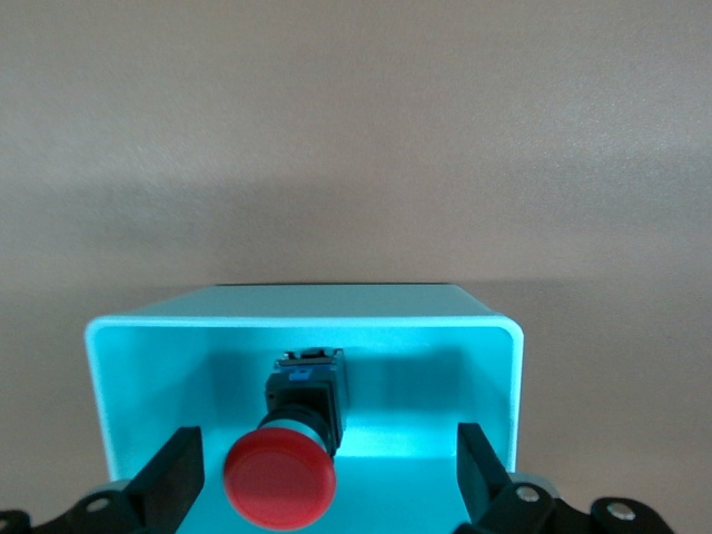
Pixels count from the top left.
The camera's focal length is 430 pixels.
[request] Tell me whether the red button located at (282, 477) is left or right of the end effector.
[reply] Left, I think.
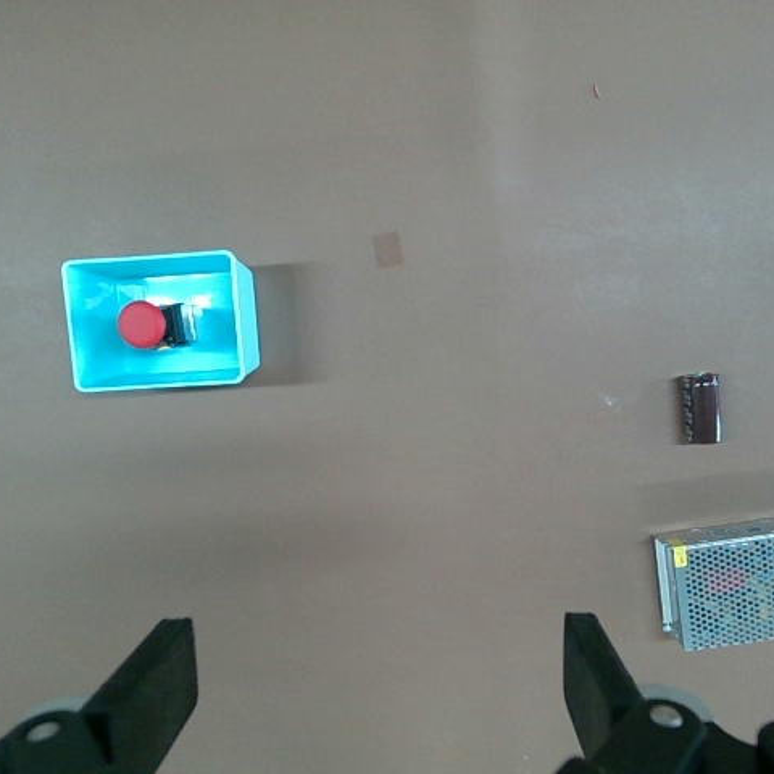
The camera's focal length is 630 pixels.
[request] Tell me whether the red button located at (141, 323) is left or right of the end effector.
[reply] Left, I think.
